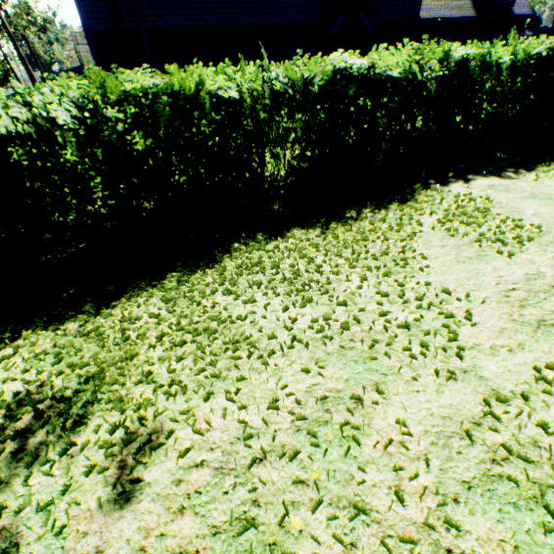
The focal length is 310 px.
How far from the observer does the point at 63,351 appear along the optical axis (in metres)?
3.64

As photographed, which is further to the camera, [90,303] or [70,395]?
[90,303]

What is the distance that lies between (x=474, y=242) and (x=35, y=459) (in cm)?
590

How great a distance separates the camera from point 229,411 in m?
2.78

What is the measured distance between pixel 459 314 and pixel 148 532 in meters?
3.57

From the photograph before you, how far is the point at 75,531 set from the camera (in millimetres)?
2162

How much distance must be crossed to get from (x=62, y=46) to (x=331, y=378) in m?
108

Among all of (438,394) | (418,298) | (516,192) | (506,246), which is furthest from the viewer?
(516,192)

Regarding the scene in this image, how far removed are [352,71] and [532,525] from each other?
756 centimetres

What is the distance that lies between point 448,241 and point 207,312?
380 cm

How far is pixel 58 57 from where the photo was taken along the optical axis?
75134mm

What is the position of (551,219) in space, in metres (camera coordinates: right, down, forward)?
(4.55, -0.94, 5.26)

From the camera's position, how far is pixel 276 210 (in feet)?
20.7

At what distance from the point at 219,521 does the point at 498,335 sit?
315cm

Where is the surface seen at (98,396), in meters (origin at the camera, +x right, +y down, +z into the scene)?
(-1.76, 1.19, 3.04)

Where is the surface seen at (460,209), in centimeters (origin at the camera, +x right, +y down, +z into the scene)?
(326, -118, 564)

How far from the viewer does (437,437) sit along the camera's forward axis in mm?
2467

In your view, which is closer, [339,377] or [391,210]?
[339,377]

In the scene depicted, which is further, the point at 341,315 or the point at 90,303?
the point at 90,303

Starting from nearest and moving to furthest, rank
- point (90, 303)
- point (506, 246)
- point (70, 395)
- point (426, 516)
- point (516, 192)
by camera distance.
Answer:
1. point (426, 516)
2. point (70, 395)
3. point (90, 303)
4. point (506, 246)
5. point (516, 192)

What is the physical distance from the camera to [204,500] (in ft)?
7.32

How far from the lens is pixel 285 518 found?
209 centimetres

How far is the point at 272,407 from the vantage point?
274cm
